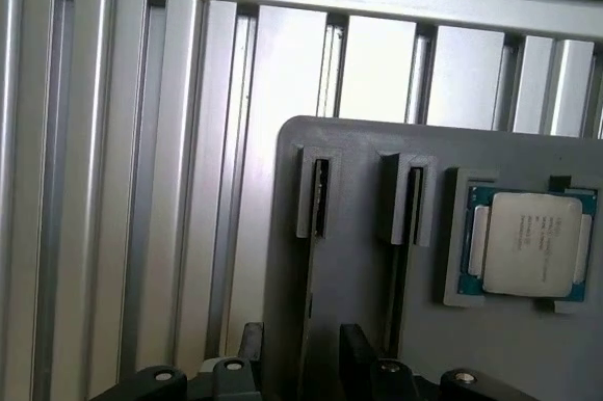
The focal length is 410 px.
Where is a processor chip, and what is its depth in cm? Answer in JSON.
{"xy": [534, 226], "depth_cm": 16.5}
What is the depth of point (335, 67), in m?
0.184
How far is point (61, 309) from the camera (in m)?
0.188
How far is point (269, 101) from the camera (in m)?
0.182
